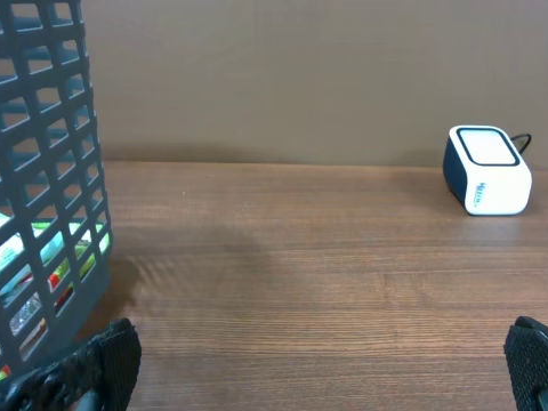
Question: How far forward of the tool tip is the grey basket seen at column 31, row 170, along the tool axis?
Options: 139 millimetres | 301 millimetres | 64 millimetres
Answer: 139 millimetres

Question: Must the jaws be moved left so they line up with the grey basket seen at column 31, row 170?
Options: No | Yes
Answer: Yes

